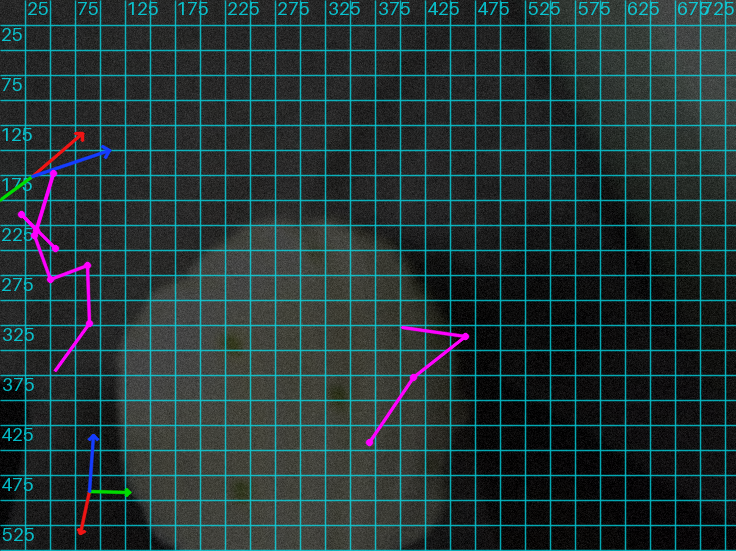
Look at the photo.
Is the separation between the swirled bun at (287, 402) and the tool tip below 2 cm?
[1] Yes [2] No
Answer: 1
